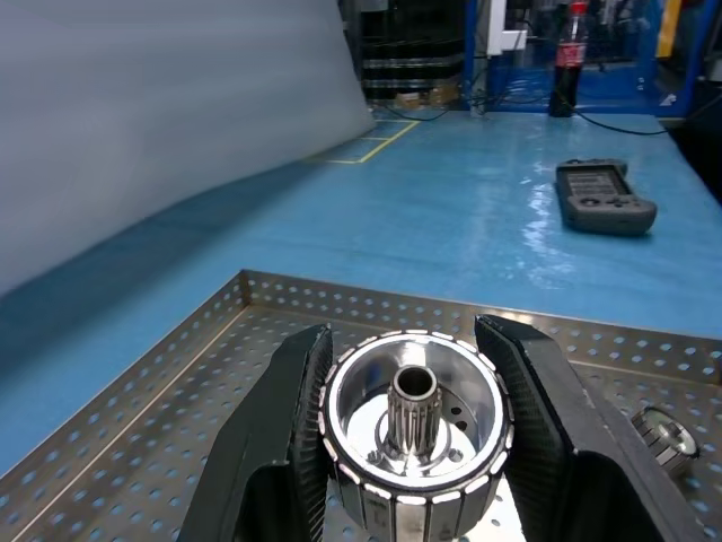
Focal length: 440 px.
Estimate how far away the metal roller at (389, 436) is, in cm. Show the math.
Actual size ≈ 3.1 cm
Edge pixels: (323, 436), (512, 436)
Size in pixels = 512 − 323 = 189 px
Distance = focal length × actual size / size in pixels = 440 × 3.1 / 189 = 7.2 cm
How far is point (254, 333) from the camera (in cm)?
38.7
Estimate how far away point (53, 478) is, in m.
0.263
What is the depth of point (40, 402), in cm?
33.8
